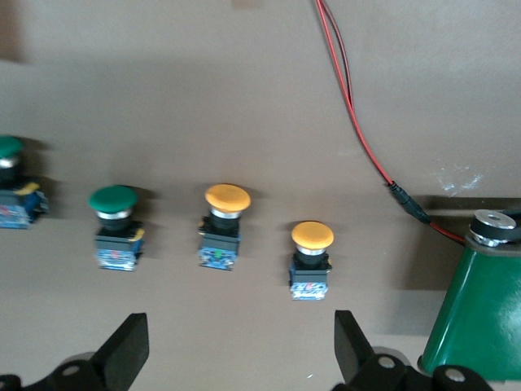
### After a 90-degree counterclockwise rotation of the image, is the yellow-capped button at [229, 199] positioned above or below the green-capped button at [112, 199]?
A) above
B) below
A

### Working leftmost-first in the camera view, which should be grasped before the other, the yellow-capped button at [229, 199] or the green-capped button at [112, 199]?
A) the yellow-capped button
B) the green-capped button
B

